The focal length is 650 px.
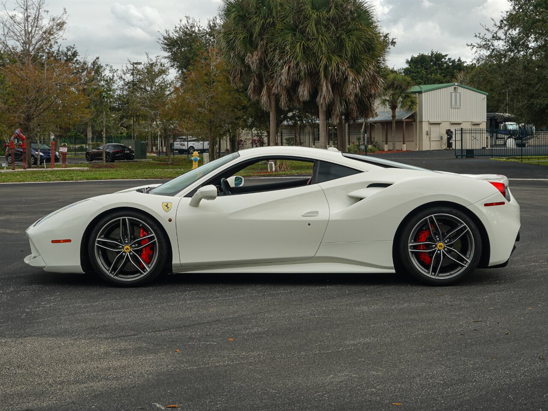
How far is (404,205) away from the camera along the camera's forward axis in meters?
5.92

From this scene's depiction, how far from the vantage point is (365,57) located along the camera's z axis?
26938mm

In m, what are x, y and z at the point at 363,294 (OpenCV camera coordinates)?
(0.78, 0.78, 5.71)

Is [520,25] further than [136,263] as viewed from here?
Yes

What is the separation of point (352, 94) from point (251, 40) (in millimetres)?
5331

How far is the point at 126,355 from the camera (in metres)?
4.11

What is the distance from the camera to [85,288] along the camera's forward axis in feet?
19.9

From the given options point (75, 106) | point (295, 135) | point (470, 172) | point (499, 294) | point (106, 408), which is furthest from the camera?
point (295, 135)

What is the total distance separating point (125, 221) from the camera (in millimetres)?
5988

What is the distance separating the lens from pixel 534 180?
20.8 metres

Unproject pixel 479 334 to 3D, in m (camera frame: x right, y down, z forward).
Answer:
(1.41, 0.89, 4.48)

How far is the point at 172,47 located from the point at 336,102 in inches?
1000

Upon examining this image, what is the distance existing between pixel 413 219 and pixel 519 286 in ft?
3.81

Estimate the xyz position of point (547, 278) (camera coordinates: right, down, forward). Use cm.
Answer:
(264, 70, 627)

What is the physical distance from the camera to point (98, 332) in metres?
4.63

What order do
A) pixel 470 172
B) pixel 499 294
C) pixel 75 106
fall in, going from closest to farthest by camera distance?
pixel 499 294
pixel 470 172
pixel 75 106

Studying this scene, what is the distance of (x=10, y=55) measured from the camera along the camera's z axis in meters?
36.2

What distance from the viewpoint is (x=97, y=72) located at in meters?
52.2

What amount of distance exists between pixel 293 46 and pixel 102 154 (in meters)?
25.7

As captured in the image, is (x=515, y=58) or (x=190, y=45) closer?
(x=515, y=58)

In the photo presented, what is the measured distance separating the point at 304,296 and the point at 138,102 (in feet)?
127

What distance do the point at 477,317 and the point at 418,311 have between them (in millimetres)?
443
